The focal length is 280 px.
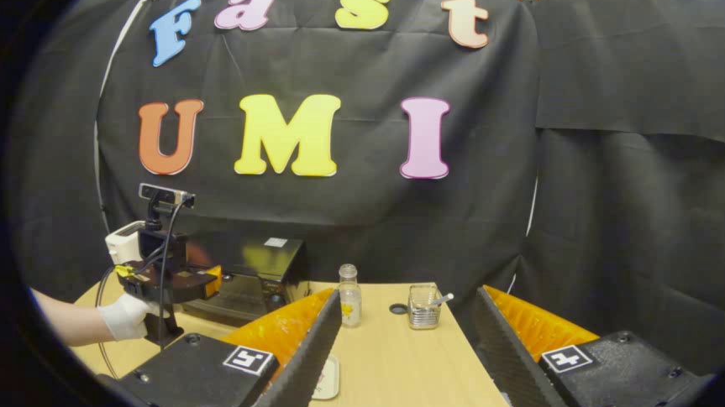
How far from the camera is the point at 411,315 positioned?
0.614 meters

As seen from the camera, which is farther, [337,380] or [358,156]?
[358,156]

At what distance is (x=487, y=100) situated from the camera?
2.679ft

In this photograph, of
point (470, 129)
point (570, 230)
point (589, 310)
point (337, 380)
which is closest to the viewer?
point (337, 380)

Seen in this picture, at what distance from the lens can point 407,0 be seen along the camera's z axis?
749 millimetres

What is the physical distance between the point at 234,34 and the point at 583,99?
1244mm

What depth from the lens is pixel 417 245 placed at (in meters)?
0.916

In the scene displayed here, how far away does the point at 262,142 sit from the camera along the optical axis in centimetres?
84.5

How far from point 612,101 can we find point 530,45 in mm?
488

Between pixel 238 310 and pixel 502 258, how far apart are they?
3.029ft

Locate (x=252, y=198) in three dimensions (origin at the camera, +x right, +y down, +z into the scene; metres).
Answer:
(-0.379, -0.015, 0.869)

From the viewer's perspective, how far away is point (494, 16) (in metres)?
0.744

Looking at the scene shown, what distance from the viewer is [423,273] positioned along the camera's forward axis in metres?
0.940

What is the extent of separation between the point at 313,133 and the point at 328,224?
1.131ft

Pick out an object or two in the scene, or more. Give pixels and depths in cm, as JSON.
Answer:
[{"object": "table", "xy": [401, 383], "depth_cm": 42.0}, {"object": "oven", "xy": [254, 275], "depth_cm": 51.2}]

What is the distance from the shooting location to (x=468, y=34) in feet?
2.508

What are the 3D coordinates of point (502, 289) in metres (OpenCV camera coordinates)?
(0.567, 0.417, 0.956)

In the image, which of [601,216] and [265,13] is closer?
[601,216]
